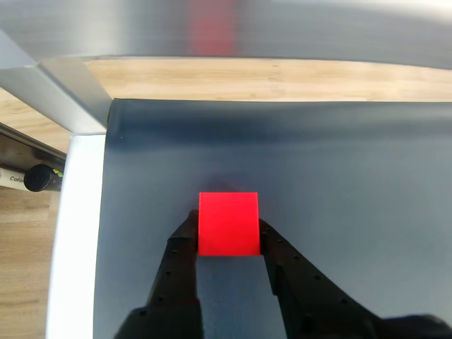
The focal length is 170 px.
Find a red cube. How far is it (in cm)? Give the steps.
Position in the image: (228, 222)
Endpoints: (229, 192), (229, 256)
Apparent size = 256 - 192 = 64 px
Physical size ≈ 3.6 cm
Depth = focal length × physical size / apparent size = 170 × 3.6 / 64 = 9.6 cm
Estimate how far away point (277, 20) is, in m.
0.062
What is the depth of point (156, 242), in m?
0.111
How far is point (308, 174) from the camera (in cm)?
13.3
